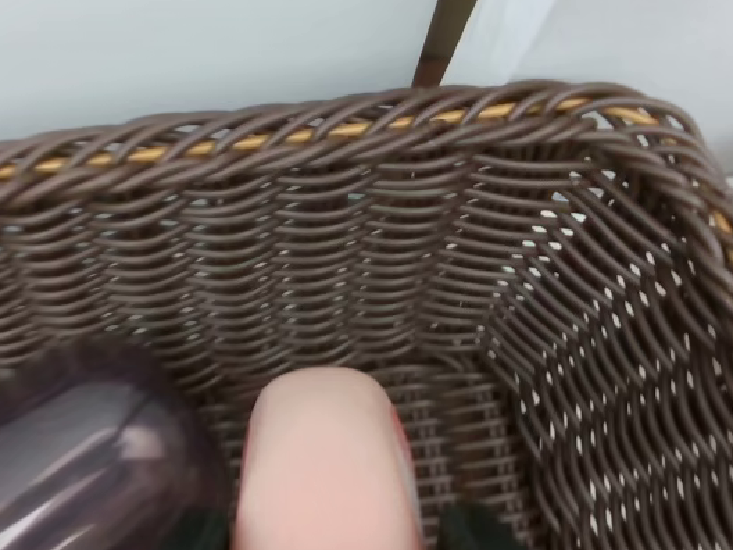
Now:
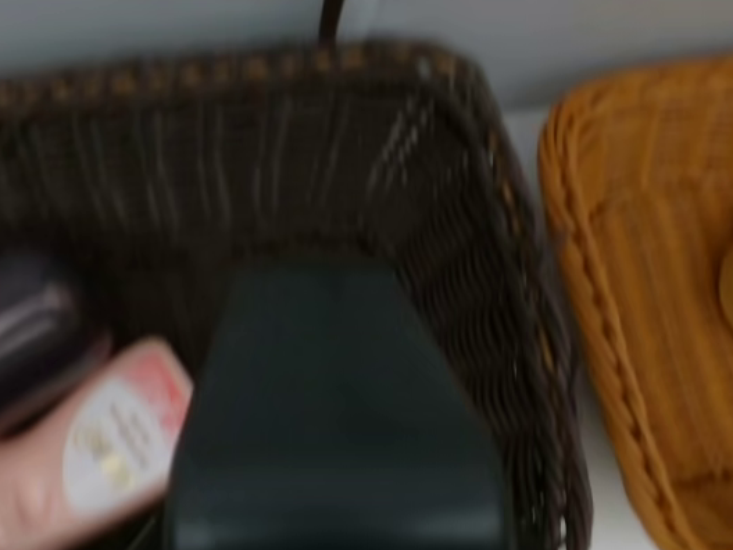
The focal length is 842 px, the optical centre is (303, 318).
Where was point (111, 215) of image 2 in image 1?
[131, 337]
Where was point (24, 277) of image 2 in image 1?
out of view
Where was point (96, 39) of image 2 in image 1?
[111, 89]
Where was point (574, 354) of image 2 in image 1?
out of view
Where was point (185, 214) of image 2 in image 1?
[235, 331]
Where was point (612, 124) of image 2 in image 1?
out of view
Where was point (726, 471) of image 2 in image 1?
out of view
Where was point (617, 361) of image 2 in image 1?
out of view
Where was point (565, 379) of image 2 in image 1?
out of view
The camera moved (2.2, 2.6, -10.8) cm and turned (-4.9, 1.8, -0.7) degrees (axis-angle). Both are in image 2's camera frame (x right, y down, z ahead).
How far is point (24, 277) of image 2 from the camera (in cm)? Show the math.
Match in image 1: out of view, so can't triangulate
Depth: about 30.7 cm
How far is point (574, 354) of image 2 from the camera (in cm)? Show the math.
Match in image 1: out of view, so can't triangulate
Depth: about 28.9 cm
